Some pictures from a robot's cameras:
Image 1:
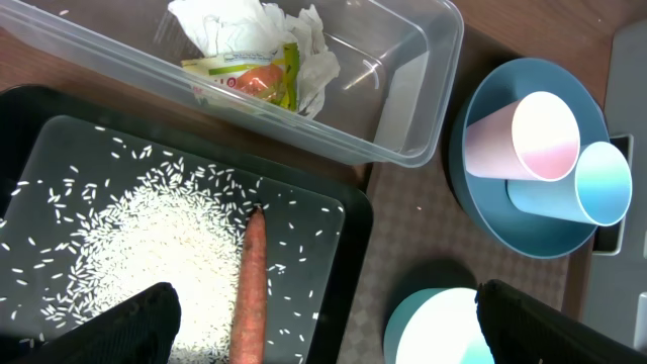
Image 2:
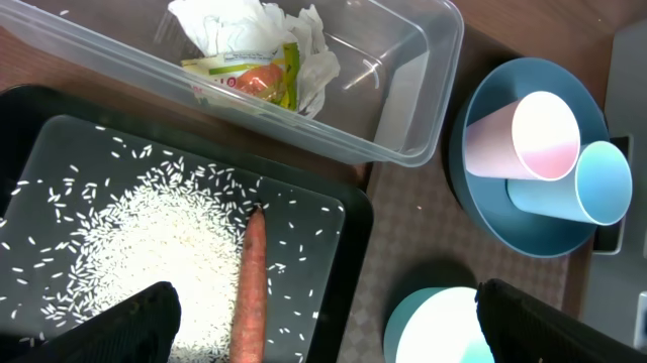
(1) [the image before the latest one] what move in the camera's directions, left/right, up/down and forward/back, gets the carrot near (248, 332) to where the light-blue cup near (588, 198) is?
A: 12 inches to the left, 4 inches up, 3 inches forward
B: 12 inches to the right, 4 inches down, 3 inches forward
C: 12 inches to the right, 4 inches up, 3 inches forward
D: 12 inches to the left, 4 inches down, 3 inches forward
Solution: C
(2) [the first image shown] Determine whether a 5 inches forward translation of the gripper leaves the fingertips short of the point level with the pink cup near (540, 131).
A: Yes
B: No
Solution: A
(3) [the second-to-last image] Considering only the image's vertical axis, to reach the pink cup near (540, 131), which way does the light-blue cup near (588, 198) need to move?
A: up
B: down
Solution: A
